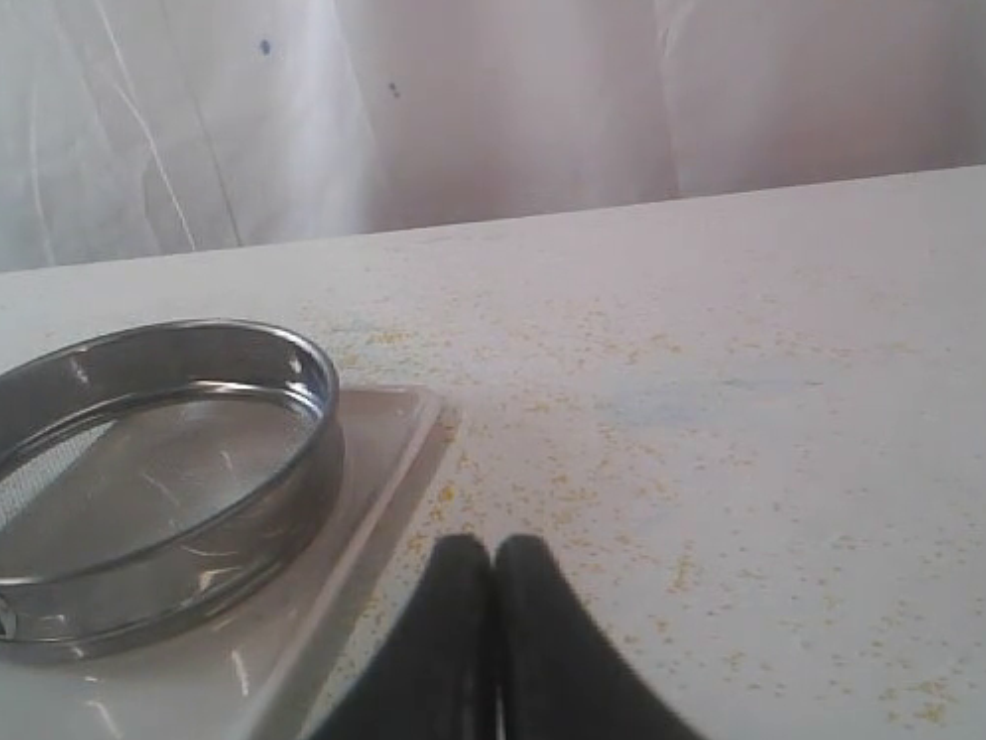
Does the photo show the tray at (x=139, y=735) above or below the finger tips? Below
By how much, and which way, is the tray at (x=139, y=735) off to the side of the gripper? 119 mm to the left
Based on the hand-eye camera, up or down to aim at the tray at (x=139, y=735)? Down
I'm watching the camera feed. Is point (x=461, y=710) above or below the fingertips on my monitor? Below
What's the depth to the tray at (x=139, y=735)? 354 mm
